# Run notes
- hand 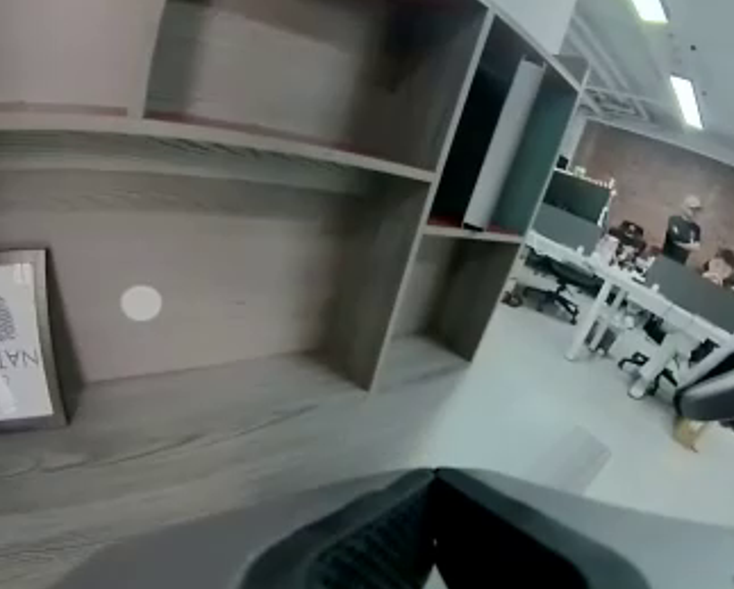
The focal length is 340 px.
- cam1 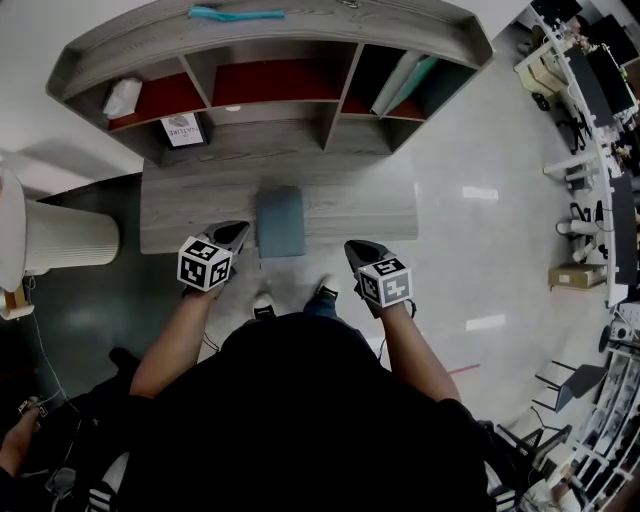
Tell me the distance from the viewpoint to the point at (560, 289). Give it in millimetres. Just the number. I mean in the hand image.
3235
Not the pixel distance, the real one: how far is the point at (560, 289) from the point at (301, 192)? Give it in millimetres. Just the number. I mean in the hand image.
3495
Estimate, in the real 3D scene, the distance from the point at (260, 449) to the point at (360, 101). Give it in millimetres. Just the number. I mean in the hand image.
465
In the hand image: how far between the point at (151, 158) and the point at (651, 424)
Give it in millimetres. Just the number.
2719
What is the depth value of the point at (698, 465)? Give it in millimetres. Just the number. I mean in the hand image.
1371
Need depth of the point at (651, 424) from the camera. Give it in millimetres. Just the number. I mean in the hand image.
1711
